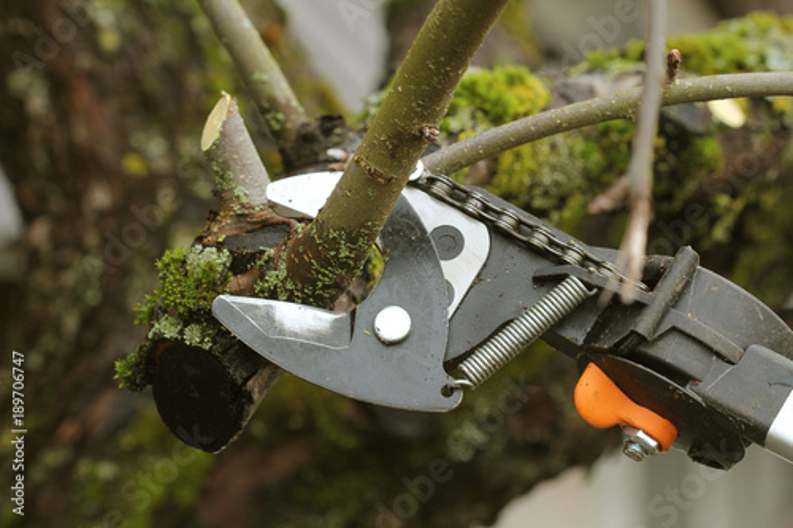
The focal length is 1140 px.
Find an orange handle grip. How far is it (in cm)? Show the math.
Location: (617, 408)
Edge pixels: (578, 384), (673, 440)
Span in the image = √((673 - 578)² + (440 - 384)²) = 110 px
Actual span ≈ 4.0 cm
Depth = focal length × actual span / span in the image = 1140 × 4.0 / 110 = 41.5 cm
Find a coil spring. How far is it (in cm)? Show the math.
Location: (524, 330)
Edge pixels: (465, 378), (582, 283)
Span in the image = √((582 - 465)² + (378 - 283)²) = 151 px
Actual span ≈ 5.3 cm
Depth = focal length × actual span / span in the image = 1140 × 5.3 / 151 = 40.0 cm
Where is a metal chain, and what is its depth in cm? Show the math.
Location: (519, 225)
Edge pixels: (411, 181), (649, 289)
Span in the image = √((649 - 411)² + (289 - 181)²) = 261 px
Actual span ≈ 9.7 cm
Depth = focal length × actual span / span in the image = 1140 × 9.7 / 261 = 42.4 cm
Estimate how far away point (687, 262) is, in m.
0.406
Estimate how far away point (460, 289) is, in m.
0.423
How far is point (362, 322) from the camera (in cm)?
40.7
